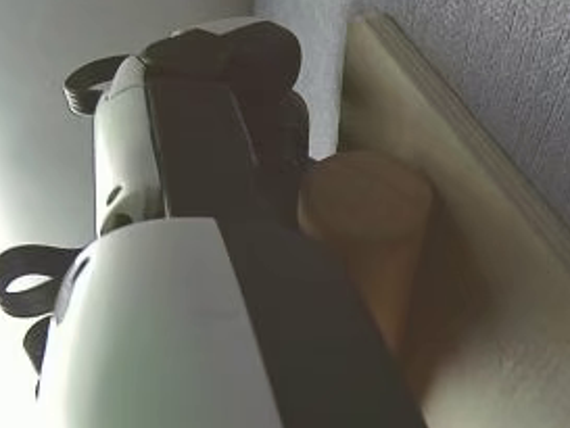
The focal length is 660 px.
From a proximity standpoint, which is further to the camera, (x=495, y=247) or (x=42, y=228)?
(x=42, y=228)

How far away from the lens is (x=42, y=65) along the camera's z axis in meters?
0.239

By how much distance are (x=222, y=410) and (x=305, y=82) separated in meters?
0.160

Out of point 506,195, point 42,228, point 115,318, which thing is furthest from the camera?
point 42,228

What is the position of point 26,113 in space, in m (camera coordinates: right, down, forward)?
(-0.091, -0.034, 0.248)

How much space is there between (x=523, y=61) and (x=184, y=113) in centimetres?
5.7

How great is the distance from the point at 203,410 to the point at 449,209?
85 mm

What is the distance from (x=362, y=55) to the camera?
15.6 centimetres

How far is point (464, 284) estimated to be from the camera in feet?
0.433

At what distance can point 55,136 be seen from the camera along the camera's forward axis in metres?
0.257

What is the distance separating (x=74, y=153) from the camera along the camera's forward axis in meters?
0.263

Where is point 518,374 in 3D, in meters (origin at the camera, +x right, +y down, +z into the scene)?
(0.045, 0.030, 0.120)

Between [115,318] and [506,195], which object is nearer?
[115,318]

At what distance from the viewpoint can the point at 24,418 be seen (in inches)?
13.99

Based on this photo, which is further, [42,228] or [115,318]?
[42,228]

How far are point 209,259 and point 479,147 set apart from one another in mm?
67

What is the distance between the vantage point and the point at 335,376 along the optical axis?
0.064 metres

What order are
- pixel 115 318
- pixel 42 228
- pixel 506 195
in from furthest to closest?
pixel 42 228 → pixel 506 195 → pixel 115 318

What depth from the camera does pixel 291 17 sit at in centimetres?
20.9

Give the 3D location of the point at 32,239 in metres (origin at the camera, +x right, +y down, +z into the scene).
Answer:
(-0.104, 0.011, 0.283)

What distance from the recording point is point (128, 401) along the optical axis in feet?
0.205

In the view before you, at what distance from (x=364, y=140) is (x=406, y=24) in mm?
30

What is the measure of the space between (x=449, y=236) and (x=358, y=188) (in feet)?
0.079
